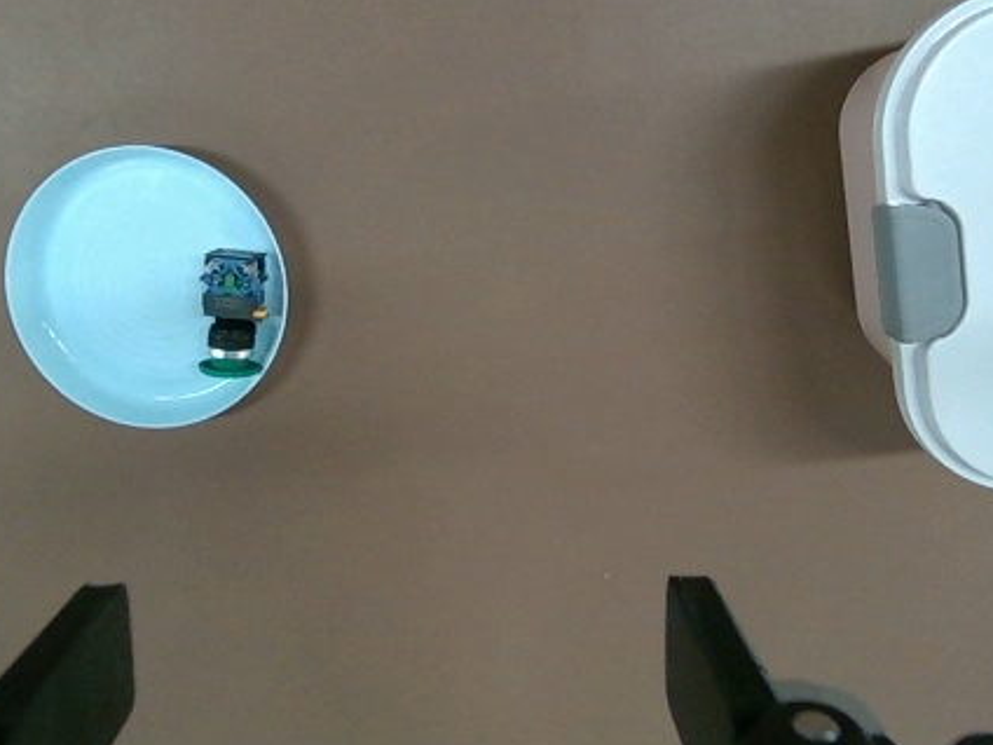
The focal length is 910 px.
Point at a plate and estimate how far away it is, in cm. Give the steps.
Position in the image: (108, 244)
Edges: (5, 286), (286, 286)
Size in pixels = 286 - 5 = 281 px
Real size ≈ 18.5 cm
Distance = focal length × real size / size in pixels = 910 × 18.5 / 281 = 59.9 cm
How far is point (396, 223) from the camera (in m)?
0.580
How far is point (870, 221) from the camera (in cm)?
46.9
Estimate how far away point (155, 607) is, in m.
0.638
